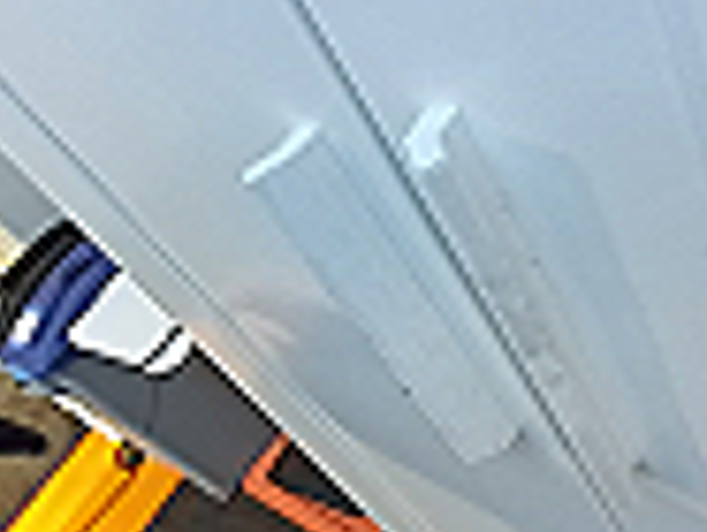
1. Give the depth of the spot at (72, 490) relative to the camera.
Approximately 213.7 cm.
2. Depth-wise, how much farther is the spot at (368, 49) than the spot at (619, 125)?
Approximately 4.0 cm.
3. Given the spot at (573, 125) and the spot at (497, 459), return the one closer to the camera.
The spot at (573, 125).
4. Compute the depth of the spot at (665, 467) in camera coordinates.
Approximately 29.2 cm.
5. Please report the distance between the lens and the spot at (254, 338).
Approximately 53.3 cm.
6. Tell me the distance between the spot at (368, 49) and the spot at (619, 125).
Approximately 8.4 cm.
